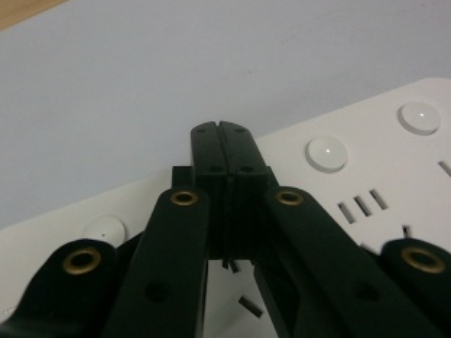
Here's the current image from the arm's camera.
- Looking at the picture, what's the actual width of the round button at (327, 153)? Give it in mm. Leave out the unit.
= 16
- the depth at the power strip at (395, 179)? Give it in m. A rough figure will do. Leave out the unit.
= 0.11
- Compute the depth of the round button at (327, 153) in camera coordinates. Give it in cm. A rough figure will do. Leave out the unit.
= 12
